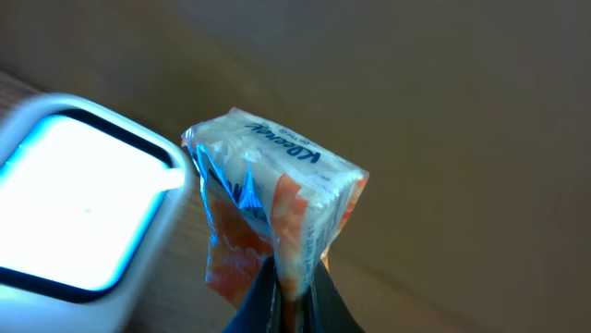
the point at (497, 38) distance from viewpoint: 164 mm
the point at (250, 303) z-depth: 65 mm
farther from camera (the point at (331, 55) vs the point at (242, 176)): the point at (331, 55)
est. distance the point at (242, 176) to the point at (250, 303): 34 mm
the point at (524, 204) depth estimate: 236 mm
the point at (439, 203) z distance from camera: 255 mm
